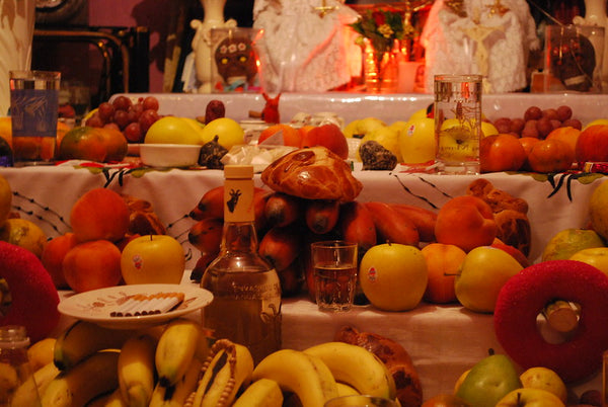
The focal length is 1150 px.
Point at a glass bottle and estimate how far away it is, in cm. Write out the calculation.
Position in the image: (243, 274)
Endpoints: (233, 165), (255, 361)
Size in the image = sqrt((255 - 233)^2 + (361 - 165)^2) = 197 px
True size: about 21.7 cm
Distance = focal length * true size / size in the image = 1150 * 21.7 / 197 = 126.7 cm
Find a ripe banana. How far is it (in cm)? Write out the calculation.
Position in the image: (356, 368)
Endpoints: (315, 345), (395, 390)
Size in the image = sqrt((395 - 315)^2 + (390 - 345)^2) = 92 px
True size: about 9.5 cm
Distance = focal length * true size / size in the image = 1150 * 9.5 / 92 = 118.8 cm
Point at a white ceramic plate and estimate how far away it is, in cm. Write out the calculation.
Position in the image: (119, 295)
Endpoints: (60, 309), (212, 299)
Size in the image = sqrt((212 - 60)^2 + (309 - 299)^2) = 152 px
True size: about 15.6 cm
Distance = focal length * true size / size in the image = 1150 * 15.6 / 152 = 118.0 cm
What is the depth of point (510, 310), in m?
1.303
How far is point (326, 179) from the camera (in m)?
1.392
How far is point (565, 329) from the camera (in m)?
1.288
